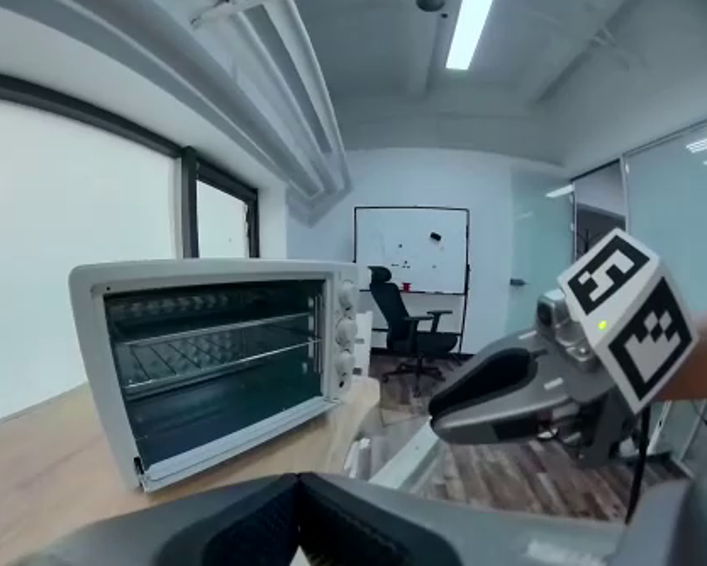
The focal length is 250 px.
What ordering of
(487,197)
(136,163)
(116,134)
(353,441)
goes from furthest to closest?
1. (487,197)
2. (136,163)
3. (116,134)
4. (353,441)

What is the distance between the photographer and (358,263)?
2.84 meters

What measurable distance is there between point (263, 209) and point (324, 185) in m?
0.85

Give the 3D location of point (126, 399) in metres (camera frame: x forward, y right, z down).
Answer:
(0.182, -0.237, 0.115)

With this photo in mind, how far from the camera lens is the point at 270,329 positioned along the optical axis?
1.261 feet

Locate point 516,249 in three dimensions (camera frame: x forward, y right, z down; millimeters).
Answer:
(2757, 1764, -408)

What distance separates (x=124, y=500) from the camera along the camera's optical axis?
0.475ft

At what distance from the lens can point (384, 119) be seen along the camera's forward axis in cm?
288.4

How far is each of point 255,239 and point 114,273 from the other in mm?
2256

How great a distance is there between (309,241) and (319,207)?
41.1 centimetres

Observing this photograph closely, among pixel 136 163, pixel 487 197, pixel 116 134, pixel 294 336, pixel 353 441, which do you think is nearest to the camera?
pixel 353 441

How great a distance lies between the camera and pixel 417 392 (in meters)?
2.16

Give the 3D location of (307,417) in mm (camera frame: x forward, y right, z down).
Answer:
(379, -69, 222)

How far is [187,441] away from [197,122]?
1.45m

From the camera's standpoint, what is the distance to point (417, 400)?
2017mm

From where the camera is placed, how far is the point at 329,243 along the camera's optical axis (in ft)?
9.82

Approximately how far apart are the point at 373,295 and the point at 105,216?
2189 millimetres

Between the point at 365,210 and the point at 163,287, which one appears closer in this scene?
the point at 163,287

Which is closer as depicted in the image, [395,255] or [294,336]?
[294,336]

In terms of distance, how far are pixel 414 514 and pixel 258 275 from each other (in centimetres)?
29.9

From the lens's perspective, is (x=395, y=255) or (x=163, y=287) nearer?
(x=163, y=287)

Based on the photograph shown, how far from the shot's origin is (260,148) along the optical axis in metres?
1.74

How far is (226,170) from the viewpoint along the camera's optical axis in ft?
5.74
